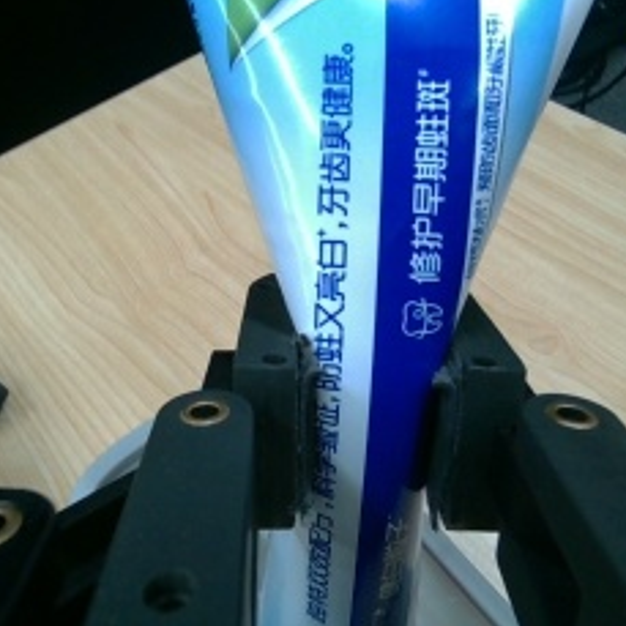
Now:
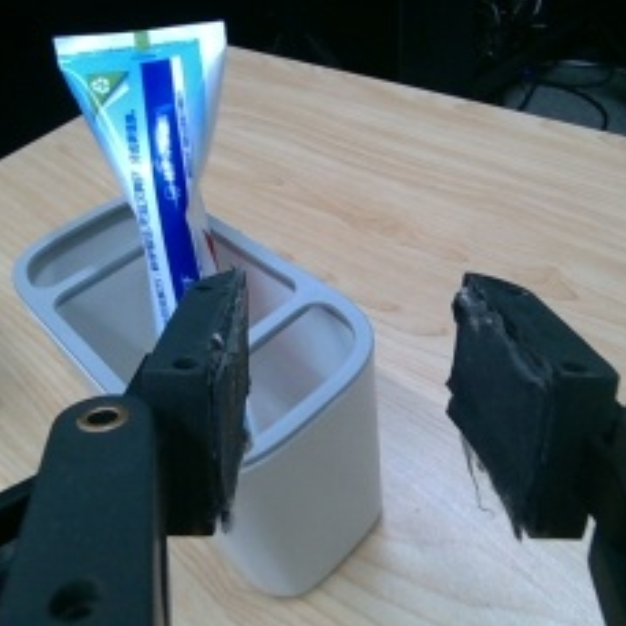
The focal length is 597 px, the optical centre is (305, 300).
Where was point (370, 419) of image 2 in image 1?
out of view
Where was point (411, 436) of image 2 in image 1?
out of view
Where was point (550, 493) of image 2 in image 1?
on the gripper
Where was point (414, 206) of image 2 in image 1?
[575, 309]
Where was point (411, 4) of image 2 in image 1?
out of view
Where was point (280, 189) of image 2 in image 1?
hidden
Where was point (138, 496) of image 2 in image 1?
on the gripper
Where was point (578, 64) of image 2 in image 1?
out of view
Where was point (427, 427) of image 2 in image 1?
out of view
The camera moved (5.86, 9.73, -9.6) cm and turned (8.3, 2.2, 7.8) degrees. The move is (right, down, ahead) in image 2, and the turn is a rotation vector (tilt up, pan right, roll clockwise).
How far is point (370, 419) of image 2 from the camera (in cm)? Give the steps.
In image 1: out of view, so can't triangulate
Depth by eye ≈ 20.9 cm
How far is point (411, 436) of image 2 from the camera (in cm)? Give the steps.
In image 1: out of view, so can't triangulate
Depth by eye ≈ 28.7 cm
